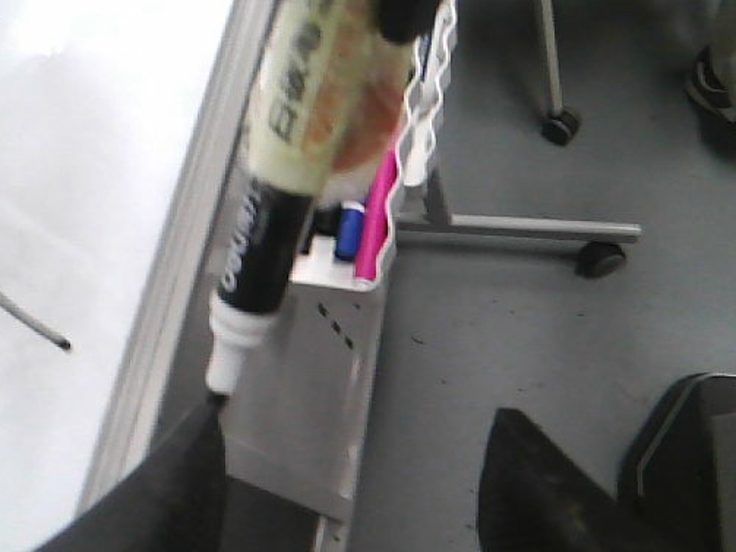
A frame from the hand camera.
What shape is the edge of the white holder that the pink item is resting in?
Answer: Wavy
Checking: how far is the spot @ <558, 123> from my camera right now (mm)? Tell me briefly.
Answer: That's 1197 mm.
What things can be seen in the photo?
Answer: Markers, a white board, a white tray, metal legs with wheels, a shoe
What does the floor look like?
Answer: Plain grey with dark scuffs
